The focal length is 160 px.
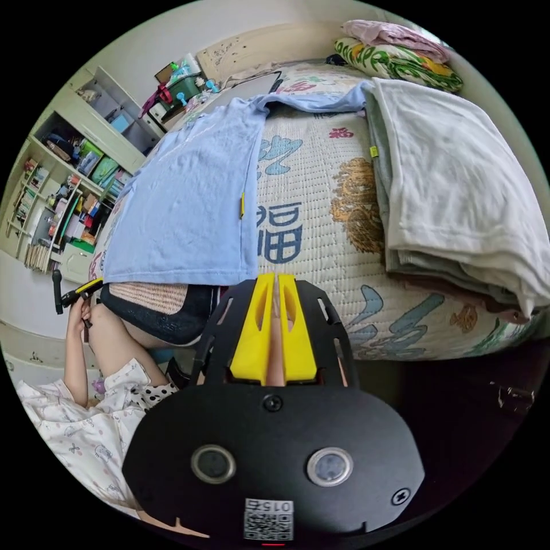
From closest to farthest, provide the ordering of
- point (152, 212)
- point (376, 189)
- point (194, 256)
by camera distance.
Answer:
1. point (376, 189)
2. point (194, 256)
3. point (152, 212)

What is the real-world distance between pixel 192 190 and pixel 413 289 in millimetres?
665

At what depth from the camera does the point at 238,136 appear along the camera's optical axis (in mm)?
451

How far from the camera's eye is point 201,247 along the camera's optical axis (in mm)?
383

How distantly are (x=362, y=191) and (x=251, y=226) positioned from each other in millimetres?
276

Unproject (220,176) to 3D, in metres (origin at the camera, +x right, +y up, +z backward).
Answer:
(-0.168, 0.320, -0.424)

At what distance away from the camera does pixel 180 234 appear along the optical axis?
41.8 centimetres

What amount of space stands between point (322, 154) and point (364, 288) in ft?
1.275

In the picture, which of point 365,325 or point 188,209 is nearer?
point 365,325

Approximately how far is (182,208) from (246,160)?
25.1cm

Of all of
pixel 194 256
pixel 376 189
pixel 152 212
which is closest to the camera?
pixel 376 189

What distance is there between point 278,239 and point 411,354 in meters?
0.437

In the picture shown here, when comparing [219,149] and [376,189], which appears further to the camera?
[219,149]

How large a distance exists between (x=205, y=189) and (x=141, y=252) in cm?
33.8

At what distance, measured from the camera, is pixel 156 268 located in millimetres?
421

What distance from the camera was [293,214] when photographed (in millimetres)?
360

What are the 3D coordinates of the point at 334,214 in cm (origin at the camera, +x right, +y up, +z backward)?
(13.1, 14.5, -32.8)

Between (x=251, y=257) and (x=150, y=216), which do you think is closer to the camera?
(x=251, y=257)

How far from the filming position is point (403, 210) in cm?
20.0

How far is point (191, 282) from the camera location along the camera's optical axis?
37.1 cm

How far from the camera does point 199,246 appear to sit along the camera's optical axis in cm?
38.5

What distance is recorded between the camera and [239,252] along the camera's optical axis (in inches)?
13.99

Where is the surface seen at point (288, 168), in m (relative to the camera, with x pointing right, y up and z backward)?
(0.037, 0.319, -0.399)
